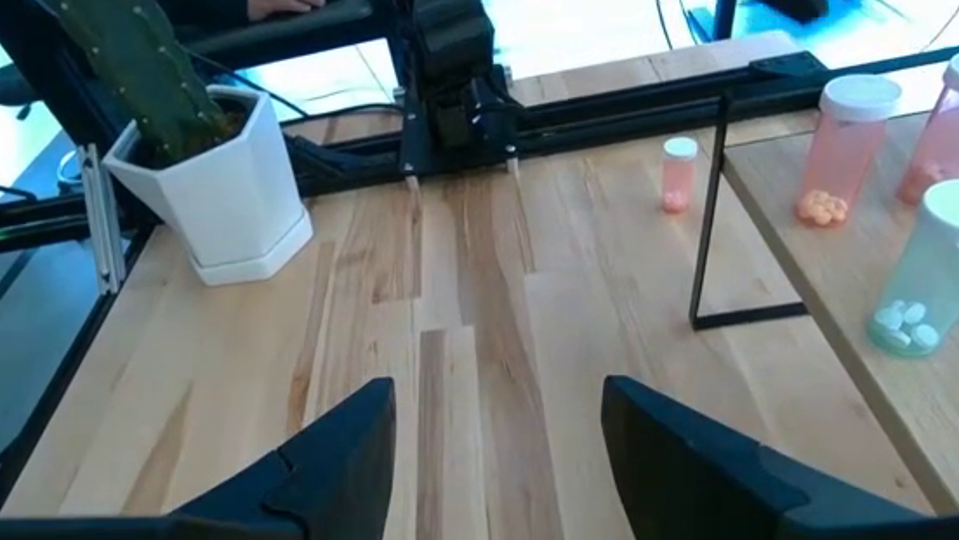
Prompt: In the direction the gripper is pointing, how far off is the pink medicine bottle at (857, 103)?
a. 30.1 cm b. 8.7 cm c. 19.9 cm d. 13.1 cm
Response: d

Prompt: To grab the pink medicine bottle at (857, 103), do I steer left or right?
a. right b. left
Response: a

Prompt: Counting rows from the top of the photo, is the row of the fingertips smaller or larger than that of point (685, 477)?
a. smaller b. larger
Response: a

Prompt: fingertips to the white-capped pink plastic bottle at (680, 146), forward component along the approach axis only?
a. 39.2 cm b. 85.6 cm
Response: a

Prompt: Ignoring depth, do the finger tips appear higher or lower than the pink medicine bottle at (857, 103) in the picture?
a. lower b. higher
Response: a

